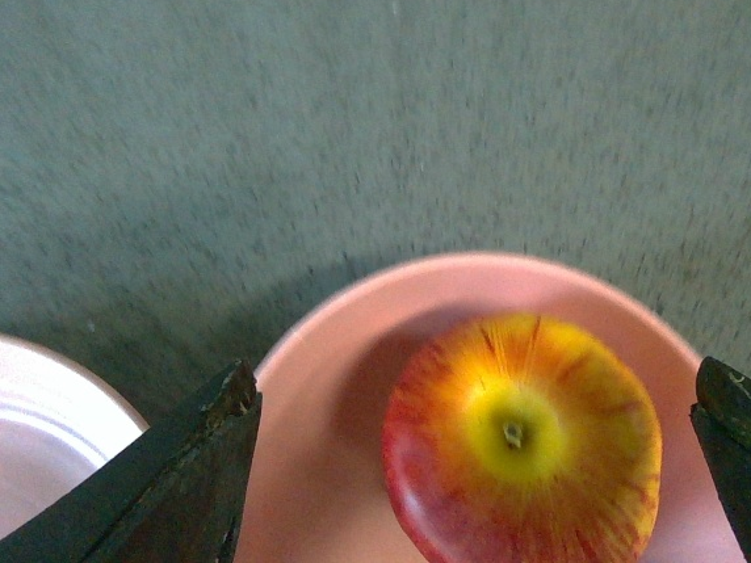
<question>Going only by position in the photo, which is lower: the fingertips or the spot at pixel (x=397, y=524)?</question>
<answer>In the photo, the spot at pixel (x=397, y=524) appears lower than the fingertips.</answer>
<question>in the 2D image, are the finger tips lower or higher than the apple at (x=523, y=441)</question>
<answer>In the 2D image, the finger tips appear higher than the apple at (x=523, y=441).</answer>
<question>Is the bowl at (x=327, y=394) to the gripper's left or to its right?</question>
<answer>Going by the photo, left.</answer>
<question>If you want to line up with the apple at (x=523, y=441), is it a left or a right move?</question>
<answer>Right!</answer>
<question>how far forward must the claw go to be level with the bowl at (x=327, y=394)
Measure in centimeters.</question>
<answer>Estimated 3 cm.</answer>
